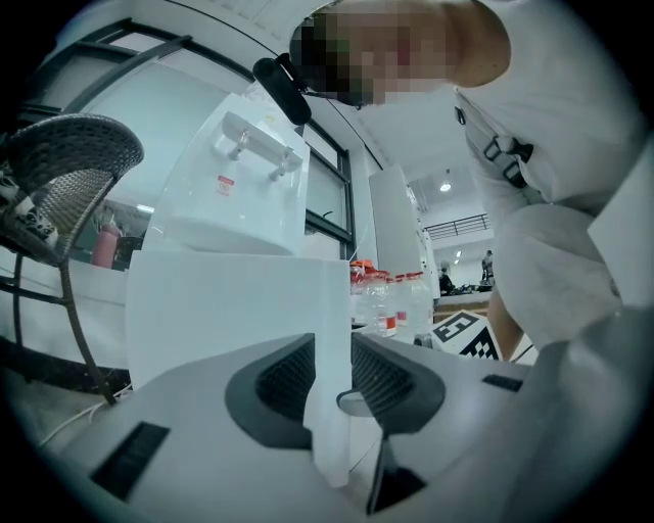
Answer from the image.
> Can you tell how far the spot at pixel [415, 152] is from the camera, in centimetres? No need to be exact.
I'd estimate 225 cm.
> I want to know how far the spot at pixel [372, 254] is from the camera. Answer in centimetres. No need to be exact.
That's 152 cm.
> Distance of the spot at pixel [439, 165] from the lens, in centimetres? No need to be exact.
242 cm from the camera.
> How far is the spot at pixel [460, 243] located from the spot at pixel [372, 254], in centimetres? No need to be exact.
roughly 674 cm
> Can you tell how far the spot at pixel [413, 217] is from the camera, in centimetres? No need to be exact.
Its depth is about 135 cm.
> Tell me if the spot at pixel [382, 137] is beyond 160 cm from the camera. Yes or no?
yes
